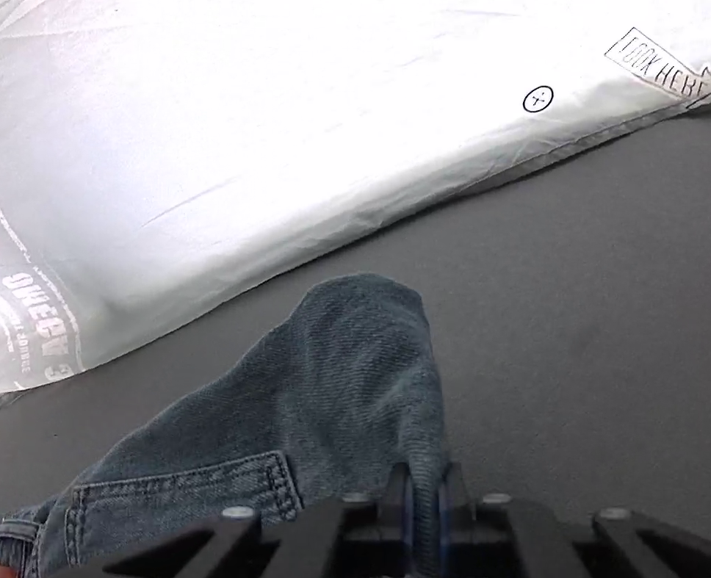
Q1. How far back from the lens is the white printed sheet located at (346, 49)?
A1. ~37.2 cm.

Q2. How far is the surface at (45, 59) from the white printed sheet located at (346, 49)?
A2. ~22.2 cm.

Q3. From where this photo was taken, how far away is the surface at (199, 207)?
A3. ~43.0 cm.

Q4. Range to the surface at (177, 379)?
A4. ~40.0 cm.

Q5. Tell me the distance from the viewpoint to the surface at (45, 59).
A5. ~32.6 cm.

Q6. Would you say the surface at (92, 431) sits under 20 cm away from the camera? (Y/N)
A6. N.

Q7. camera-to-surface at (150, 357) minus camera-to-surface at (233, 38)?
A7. ~9.4 cm.

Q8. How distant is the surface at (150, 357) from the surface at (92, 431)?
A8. ~8.1 cm.

